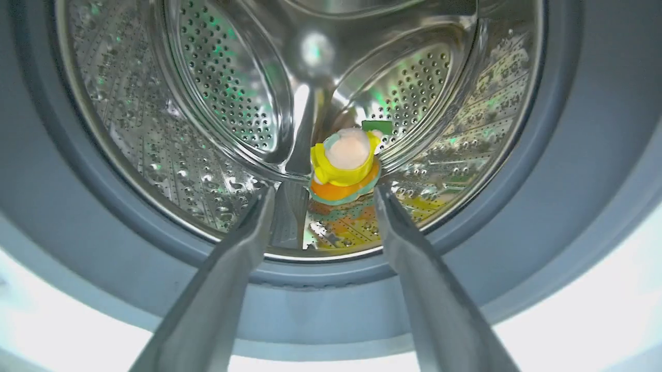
Of the spot at pixel (x=104, y=355) and the spot at pixel (x=100, y=279), the one nearer the lens is the spot at pixel (x=100, y=279).
When the spot at pixel (x=553, y=183) and the spot at pixel (x=79, y=119) are compared by camera distance, the farther is the spot at pixel (x=79, y=119).
The range from the camera to the spot at pixel (x=479, y=223) is 18.0 cm.
Along the camera's viewing axis, the spot at pixel (x=284, y=271) is 23.7 cm out.
The distance between the lens and the spot at pixel (x=76, y=113) is 17.3 cm.
Between the spot at pixel (x=553, y=183) and the spot at pixel (x=104, y=355), the distance is 36.2 cm.
